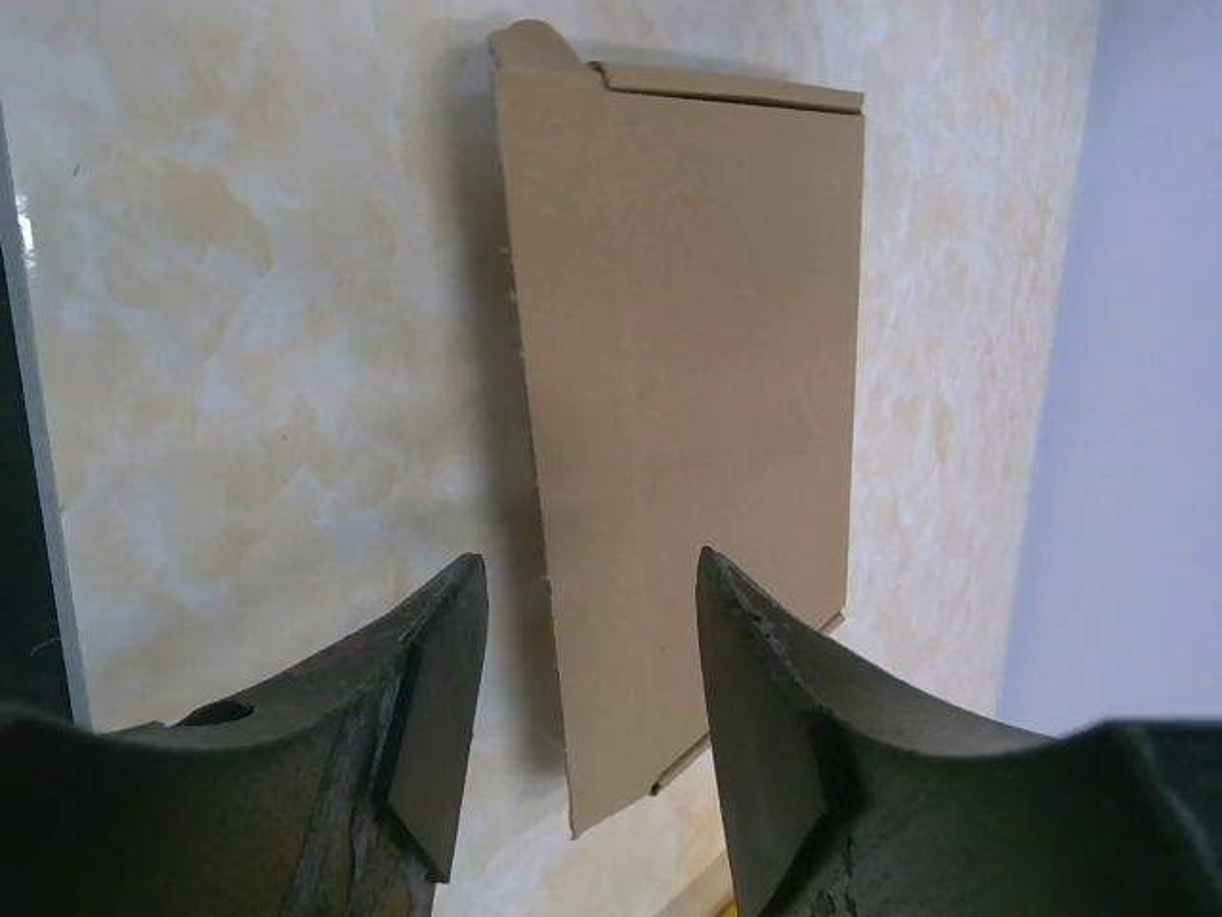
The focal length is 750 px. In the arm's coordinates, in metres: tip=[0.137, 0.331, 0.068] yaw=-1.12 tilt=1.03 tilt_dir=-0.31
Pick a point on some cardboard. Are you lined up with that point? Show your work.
Cardboard: at (684, 205)
Going straight down, the gripper lands at: (416, 513)
Gap right in the picture ≈ 0.060 m
Gap up in the picture ≈ 0.076 m
Picture right, in the arm's axes = (cos(yaw), sin(yaw)) = (cos(-1.12), sin(-1.12)) = (0.436, -0.900)
Picture up, in the arm's axes = (-sin(yaw), cos(yaw)) = (0.900, 0.436)
Move = gap right · picture right + gap up · picture up = 0.060 · (0.436, -0.900) + 0.076 · (0.900, 0.436) = (0.095, -0.021) m
Target = tip + move = (0.137, 0.331) + (0.095, -0.021) = (0.232, 0.310) m
Length of the move = √(0.095² + (-0.021)²) = 0.097 m
Lined up (within 0.02 m)? 0.097 ≥ 0.02, so no
